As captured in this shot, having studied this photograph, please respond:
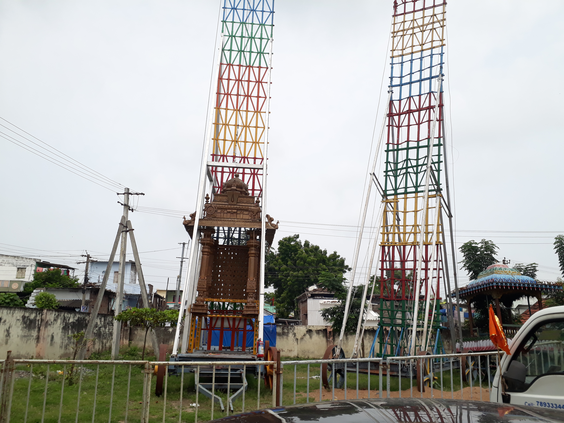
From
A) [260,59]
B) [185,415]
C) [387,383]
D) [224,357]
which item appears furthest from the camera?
[260,59]

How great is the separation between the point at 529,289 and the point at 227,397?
13.1 m

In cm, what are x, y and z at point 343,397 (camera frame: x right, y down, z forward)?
(134, 401, 923)

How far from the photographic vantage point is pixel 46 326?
651 inches

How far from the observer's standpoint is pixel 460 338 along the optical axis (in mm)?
11977

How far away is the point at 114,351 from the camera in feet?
54.2

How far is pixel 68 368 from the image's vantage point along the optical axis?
11508 millimetres

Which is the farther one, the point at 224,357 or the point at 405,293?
the point at 405,293

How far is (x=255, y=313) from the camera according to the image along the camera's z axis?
11625 millimetres

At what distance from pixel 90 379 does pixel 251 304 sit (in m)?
4.78

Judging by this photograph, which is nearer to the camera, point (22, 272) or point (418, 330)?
point (418, 330)

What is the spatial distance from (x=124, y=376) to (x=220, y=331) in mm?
3154

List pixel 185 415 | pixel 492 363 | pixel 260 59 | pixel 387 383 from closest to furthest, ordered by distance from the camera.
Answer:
pixel 387 383 → pixel 185 415 → pixel 492 363 → pixel 260 59

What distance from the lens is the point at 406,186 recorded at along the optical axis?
15148 millimetres

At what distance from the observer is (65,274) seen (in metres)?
39.0

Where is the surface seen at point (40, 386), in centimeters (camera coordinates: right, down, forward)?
(-564, 408, 998)

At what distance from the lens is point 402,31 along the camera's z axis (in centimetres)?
1641

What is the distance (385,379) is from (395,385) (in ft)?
0.96

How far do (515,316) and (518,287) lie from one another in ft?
21.2

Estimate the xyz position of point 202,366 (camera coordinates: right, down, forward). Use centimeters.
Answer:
(-118, 230, 635)

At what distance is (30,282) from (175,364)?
1368 inches

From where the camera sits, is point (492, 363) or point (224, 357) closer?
point (224, 357)

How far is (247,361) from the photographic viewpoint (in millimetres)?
7043
